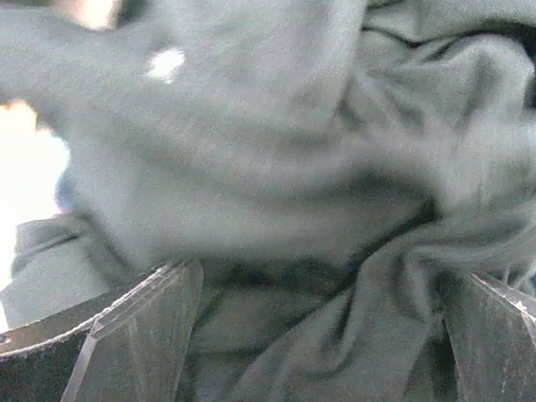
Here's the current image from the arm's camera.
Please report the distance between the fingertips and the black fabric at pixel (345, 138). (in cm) Something like 5.7 cm.
